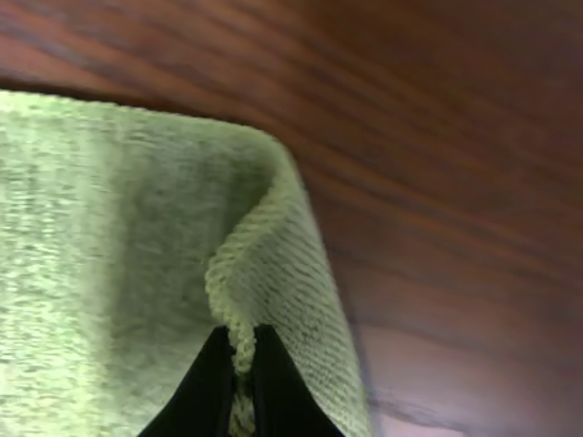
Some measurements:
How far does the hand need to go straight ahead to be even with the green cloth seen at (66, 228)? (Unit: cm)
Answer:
About 1.1 centimetres.
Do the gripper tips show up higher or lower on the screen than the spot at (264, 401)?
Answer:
Higher.
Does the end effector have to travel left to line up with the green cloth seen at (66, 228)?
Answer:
Yes.
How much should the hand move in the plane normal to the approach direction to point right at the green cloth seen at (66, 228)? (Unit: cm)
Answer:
Left: 3.9 centimetres; up: 2.8 centimetres.
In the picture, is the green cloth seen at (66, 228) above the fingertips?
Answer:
Yes.
